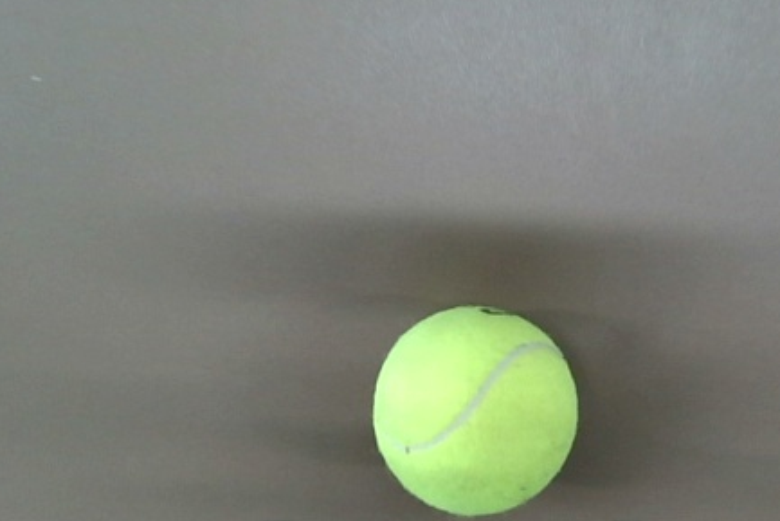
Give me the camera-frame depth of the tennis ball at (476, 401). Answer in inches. ~8.3in
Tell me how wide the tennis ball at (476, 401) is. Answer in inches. ~2.6in
